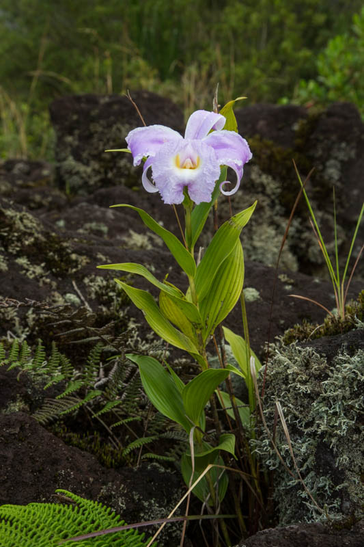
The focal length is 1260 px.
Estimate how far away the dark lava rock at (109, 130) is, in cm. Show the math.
Edges: (50, 120), (183, 120)
Real size ~ 30.4 cm
Apparent size = 183 - 50 = 133 px
Depth = focal length * real size / apparent size = 1260 * 30.4 / 133 = 288.0 cm
